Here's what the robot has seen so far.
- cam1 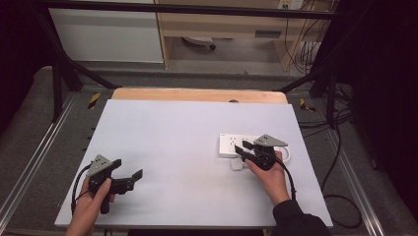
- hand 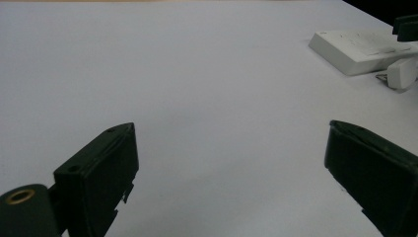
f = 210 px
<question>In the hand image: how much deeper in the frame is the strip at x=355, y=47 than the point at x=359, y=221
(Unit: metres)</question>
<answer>Approximately 0.166m.</answer>
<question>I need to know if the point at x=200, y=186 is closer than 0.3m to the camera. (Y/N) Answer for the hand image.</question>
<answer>Y.</answer>
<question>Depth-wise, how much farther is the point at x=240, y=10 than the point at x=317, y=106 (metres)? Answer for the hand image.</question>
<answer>Approximately 0.166m.</answer>
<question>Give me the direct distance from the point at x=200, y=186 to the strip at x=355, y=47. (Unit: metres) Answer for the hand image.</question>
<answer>Approximately 0.328m.</answer>
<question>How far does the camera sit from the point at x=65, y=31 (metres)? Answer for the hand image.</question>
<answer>Approximately 0.271m.</answer>
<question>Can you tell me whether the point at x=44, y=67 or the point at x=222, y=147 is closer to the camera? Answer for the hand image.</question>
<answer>The point at x=222, y=147.</answer>
